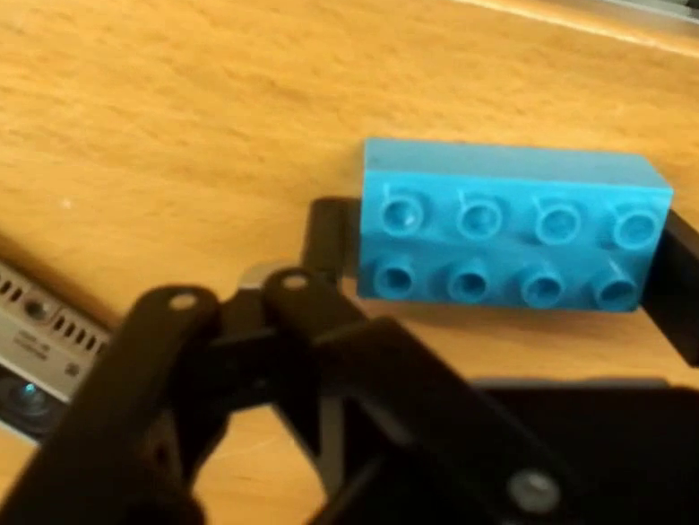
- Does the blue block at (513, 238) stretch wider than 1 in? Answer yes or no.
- Yes.
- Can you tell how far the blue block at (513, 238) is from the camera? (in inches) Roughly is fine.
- About 6 in.
